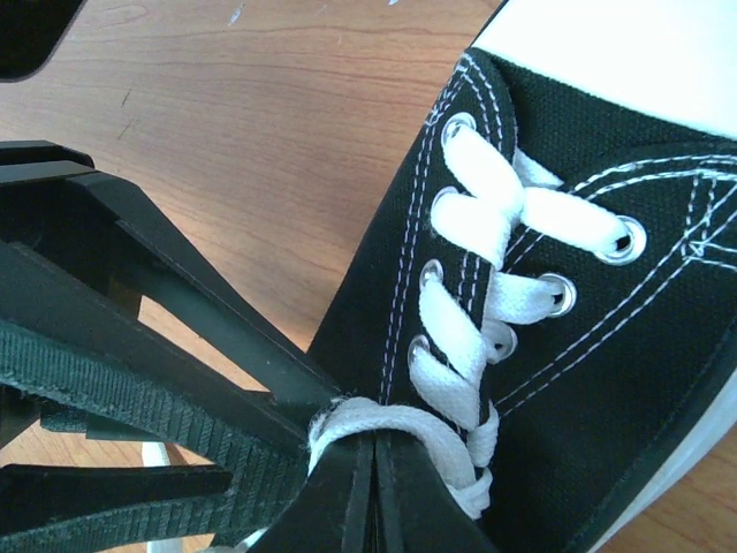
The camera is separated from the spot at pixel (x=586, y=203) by 3.4 in.
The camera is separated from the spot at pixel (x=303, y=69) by 7.6 in.
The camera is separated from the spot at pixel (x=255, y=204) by 7.6 in.
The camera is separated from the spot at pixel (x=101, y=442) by 8.5 in.
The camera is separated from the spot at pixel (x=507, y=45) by 3.9 in.
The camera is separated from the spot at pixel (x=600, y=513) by 3.3 in.
